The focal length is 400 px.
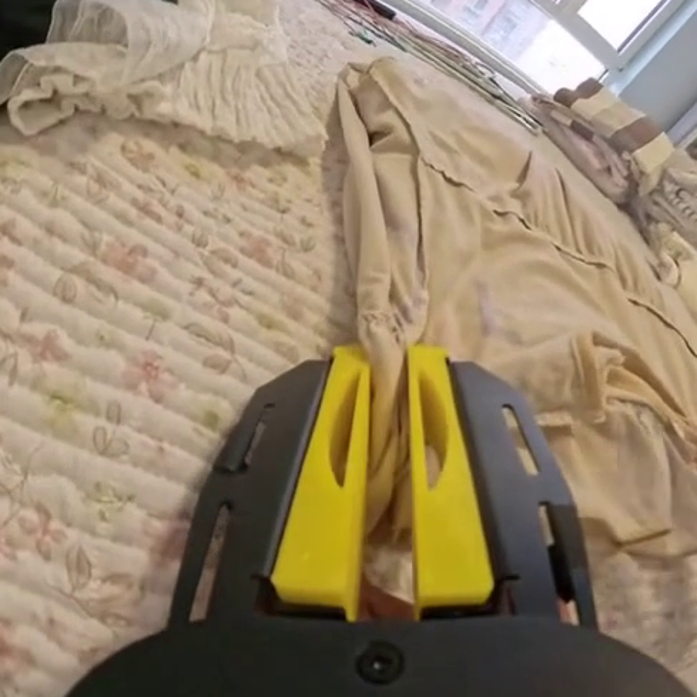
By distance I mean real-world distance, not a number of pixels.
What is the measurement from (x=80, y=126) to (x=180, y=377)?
10.8cm

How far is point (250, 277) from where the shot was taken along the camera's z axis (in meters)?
0.149

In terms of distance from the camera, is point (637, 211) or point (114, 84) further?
point (637, 211)

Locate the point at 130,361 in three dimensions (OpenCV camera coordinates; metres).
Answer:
(-0.063, 0.004, 0.107)

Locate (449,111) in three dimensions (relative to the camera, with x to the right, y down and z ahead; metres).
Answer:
(0.077, -0.189, 0.283)

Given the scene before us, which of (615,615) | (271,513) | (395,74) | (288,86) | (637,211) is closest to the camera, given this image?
(271,513)

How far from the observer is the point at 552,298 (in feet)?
0.759

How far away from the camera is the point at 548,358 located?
0.585ft

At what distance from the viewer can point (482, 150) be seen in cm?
28.5

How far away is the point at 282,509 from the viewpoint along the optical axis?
0.074m

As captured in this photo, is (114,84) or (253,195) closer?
(114,84)

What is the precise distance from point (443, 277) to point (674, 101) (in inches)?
117.22

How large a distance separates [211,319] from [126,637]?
9.5 centimetres

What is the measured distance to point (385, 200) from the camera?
203 mm

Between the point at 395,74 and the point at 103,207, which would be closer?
the point at 103,207

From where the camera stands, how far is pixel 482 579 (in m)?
0.060

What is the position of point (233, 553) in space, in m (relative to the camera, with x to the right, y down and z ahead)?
(-0.022, 0.037, 0.067)

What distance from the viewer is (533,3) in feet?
5.382

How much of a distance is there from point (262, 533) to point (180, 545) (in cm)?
3.6

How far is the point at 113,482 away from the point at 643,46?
3.098 m

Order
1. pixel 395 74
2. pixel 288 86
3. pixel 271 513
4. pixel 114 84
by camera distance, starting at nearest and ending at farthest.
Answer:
pixel 271 513 → pixel 114 84 → pixel 288 86 → pixel 395 74

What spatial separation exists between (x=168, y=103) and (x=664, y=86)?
117.58 inches

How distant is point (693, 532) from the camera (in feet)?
0.508
